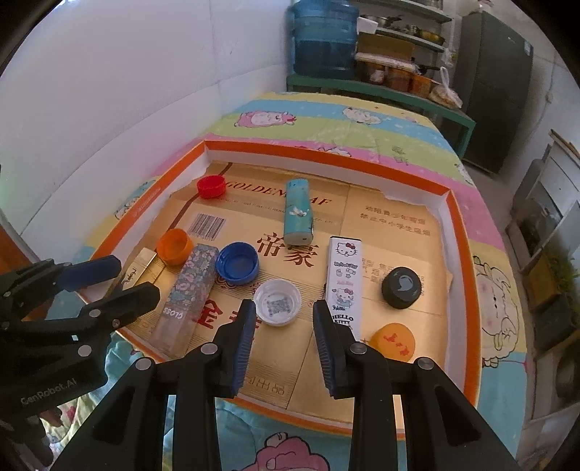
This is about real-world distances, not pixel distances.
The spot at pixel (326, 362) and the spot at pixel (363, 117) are forty-seven centimetres apart.
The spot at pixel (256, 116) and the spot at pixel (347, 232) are thirty-five centimetres apart.
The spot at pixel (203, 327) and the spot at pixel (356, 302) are ten centimetres apart.
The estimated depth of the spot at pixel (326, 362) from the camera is eight centimetres.
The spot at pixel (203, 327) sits fourteen centimetres from the camera.
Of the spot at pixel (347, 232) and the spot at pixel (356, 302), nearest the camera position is the spot at pixel (356, 302).
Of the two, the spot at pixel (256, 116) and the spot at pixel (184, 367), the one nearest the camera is the spot at pixel (184, 367).
